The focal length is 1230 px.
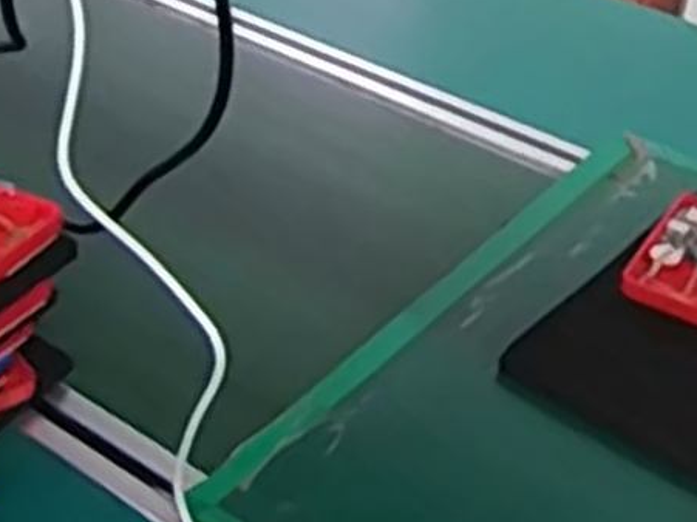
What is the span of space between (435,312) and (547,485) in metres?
0.13

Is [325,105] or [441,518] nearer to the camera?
[441,518]

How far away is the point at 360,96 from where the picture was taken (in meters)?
0.99

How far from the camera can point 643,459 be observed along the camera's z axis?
689mm

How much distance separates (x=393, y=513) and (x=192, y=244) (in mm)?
394

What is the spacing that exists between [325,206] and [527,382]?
31.9 centimetres

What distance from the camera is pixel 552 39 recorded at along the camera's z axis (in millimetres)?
1790

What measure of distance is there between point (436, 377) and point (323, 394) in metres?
0.07

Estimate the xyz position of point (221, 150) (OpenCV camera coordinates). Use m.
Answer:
(-0.101, -0.088, 0.981)

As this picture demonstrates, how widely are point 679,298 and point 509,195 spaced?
22.9 centimetres

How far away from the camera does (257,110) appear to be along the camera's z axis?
3.251 feet

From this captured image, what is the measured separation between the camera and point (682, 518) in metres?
0.67

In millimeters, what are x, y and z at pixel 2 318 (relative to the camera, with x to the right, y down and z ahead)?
(-171, 28, 609)

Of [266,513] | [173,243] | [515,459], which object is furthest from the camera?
[173,243]

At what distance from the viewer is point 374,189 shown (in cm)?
98.3

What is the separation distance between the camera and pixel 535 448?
27.12 inches

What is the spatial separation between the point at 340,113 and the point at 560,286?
0.947ft

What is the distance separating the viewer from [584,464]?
2.251 feet

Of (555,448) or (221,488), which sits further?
(555,448)

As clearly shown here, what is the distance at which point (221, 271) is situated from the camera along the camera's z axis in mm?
973

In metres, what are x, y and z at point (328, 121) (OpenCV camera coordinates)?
(-0.016, -0.113, 0.992)

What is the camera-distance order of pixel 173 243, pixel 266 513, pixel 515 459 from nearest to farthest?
pixel 266 513
pixel 515 459
pixel 173 243

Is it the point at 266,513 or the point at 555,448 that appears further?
the point at 555,448
